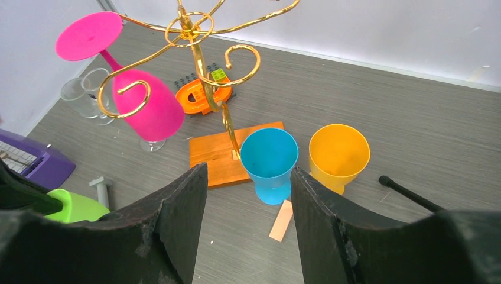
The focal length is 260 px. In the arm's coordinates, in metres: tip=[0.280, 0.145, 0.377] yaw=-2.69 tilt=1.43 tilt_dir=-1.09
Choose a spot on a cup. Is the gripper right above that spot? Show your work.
Cup: at (270, 150)
Where the gripper would land: (277, 255)
Offset right in the picture: about 0.000 m
Offset up in the picture: about 0.150 m
Picture right, in the arm's axes = (cos(yaw), sin(yaw)) = (cos(-2.69), sin(-2.69)) = (-0.900, -0.436)
Picture up, in the arm's axes = (-sin(yaw), cos(yaw)) = (0.436, -0.900)
Move = offset right * picture right + offset up * picture up = 0.000 * (-0.900, -0.436) + 0.150 * (0.436, -0.900) = (0.065, -0.135) m
Goal = tip + move = (0.280, 0.145) + (0.065, -0.135) = (0.345, 0.010) m
Distance to move = sqrt(0.065^2 + (-0.135)^2) = 0.150 m
Lined up (within 0.02 m)? 0.150 >= 0.02, so no
